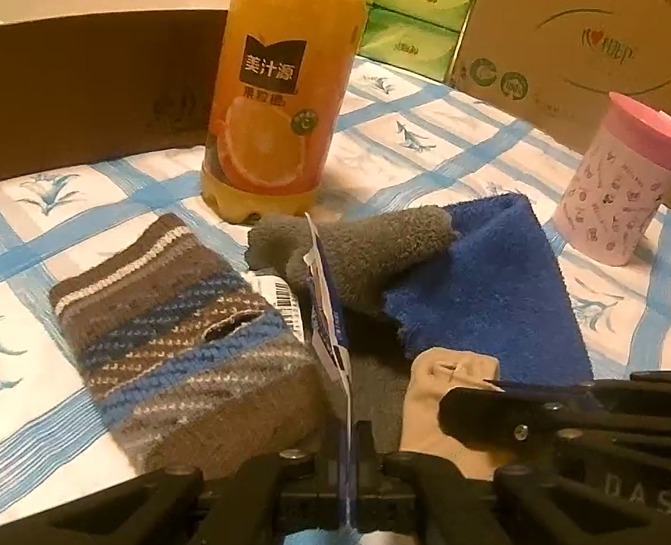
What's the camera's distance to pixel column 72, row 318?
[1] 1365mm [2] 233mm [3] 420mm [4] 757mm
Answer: [2] 233mm
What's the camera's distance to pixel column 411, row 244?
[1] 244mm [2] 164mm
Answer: [1] 244mm
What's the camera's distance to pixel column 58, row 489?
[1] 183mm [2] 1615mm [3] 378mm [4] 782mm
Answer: [1] 183mm
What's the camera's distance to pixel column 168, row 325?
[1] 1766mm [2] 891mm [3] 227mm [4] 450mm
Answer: [3] 227mm
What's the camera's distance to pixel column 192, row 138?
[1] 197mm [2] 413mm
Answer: [2] 413mm
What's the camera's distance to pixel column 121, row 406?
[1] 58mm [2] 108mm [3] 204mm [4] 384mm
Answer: [3] 204mm
